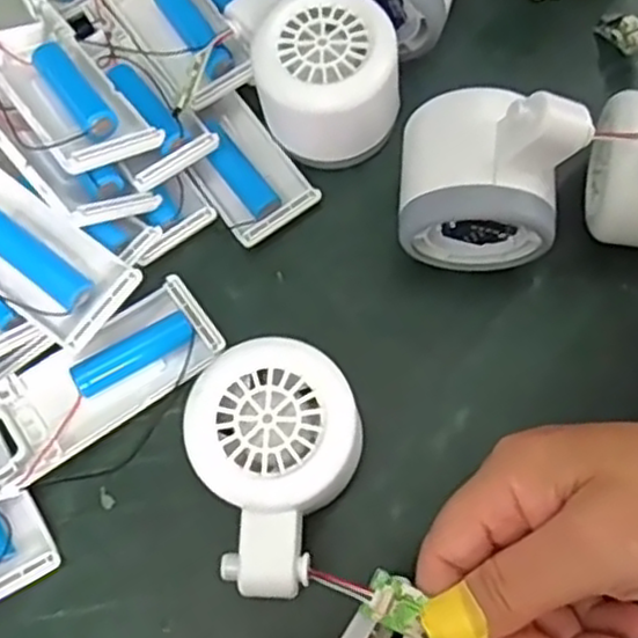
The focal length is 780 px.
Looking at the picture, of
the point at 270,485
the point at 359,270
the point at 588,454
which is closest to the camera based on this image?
the point at 588,454

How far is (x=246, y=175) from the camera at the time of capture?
33.1cm

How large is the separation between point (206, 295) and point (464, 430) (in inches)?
4.76

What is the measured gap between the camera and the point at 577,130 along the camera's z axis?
0.841ft

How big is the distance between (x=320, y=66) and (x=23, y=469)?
18.9 centimetres

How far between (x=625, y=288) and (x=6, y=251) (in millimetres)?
243

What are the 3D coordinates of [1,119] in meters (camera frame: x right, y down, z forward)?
(-0.126, -0.080, 0.313)

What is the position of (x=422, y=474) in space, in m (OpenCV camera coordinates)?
(0.040, 0.061, 0.304)

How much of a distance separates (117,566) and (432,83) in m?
0.251

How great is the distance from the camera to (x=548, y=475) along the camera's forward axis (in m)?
0.233

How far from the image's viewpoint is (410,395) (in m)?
0.315

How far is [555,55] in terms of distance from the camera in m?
0.354

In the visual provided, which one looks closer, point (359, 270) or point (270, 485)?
point (270, 485)

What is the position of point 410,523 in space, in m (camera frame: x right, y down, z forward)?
(0.035, 0.078, 0.297)

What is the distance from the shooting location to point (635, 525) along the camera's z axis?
21.5 cm

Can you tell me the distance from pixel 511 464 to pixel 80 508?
17.1 centimetres

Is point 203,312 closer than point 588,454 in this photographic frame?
No

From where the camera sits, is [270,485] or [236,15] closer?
[270,485]

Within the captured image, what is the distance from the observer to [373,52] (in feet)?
0.990

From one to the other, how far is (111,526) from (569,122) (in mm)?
227

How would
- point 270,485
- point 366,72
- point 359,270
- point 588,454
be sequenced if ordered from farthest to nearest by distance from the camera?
point 359,270 → point 366,72 → point 270,485 → point 588,454

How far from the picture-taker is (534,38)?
0.354 meters

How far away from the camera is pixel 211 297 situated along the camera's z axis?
0.331 metres
